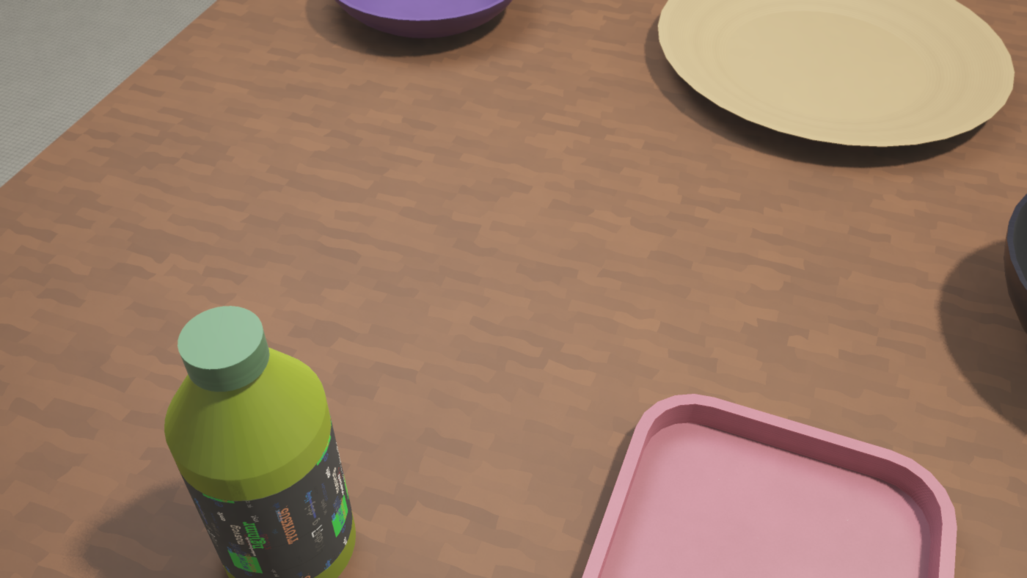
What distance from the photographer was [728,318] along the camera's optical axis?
0.54 meters

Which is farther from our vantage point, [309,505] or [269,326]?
[269,326]

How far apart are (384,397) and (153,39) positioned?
1.89 m

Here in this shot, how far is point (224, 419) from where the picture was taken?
337 millimetres

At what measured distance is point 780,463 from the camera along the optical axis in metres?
0.47

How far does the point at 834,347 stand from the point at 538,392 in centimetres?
17.3

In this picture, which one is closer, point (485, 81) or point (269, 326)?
point (269, 326)

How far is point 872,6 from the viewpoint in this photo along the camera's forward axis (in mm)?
773

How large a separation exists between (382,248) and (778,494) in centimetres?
27.8

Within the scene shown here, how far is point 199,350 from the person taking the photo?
0.33 metres

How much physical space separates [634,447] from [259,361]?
201mm

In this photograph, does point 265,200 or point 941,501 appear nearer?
point 941,501

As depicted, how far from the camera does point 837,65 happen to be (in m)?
0.72

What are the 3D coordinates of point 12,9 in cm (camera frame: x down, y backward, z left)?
(-66.7, -220.1, 119.6)

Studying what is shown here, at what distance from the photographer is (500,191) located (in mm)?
619

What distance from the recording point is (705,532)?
44.1cm

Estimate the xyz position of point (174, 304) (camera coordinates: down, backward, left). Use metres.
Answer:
(0.009, -0.545, 0.201)

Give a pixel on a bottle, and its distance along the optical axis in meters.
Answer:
[258,452], 0.343 meters
